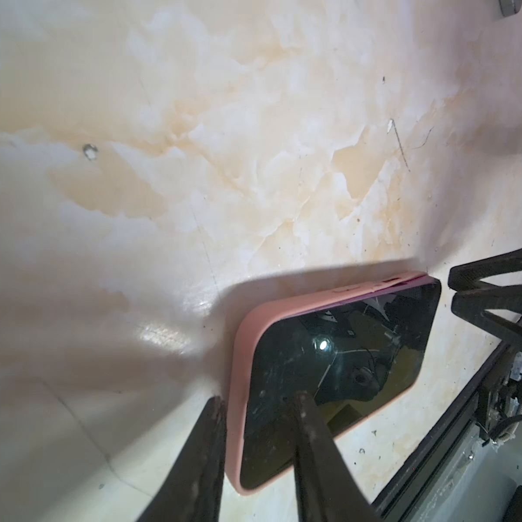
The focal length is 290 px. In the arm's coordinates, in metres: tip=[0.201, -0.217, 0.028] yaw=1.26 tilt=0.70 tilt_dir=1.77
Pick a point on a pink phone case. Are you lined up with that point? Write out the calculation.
Pink phone case: at (239, 384)
Going straight down, the gripper lands at: (236, 399)
Offset right in the image ~ 0.003 m
Offset up in the image ~ 0.004 m
Image right, in the arm's axes = (cos(yaw), sin(yaw)) = (cos(1.26), sin(1.26)) = (0.306, 0.952)
Image up, in the arm's axes = (-sin(yaw), cos(yaw)) = (-0.952, 0.306)
Move = offset right * image right + offset up * image up = 0.003 * (0.306, 0.952) + 0.004 * (-0.952, 0.306) = (-0.003, 0.004) m
Target = tip + move = (0.201, -0.217) + (-0.003, 0.004) = (0.198, -0.213) m
Length of the move = sqrt((-0.003)**2 + 0.004**2) = 0.005 m
Lined up (within 0.02 m)? 0.005 < 0.02, so yes
